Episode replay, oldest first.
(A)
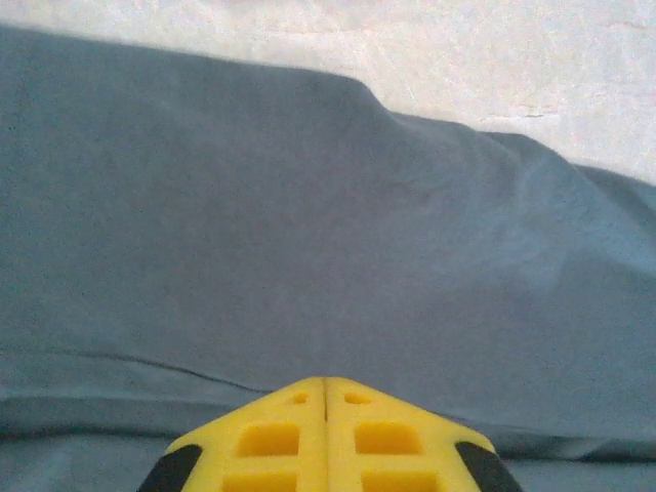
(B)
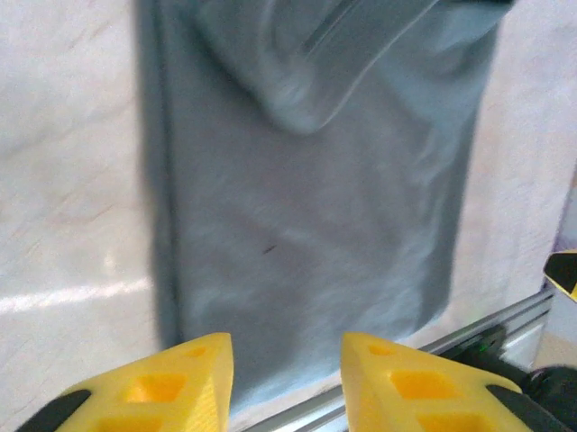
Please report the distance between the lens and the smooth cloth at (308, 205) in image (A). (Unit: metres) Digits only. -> 0.159
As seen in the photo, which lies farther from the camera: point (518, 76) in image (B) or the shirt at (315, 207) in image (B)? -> point (518, 76) in image (B)
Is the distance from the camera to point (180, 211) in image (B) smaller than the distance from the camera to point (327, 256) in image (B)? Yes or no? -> Yes
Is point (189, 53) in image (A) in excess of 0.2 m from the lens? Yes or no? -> No
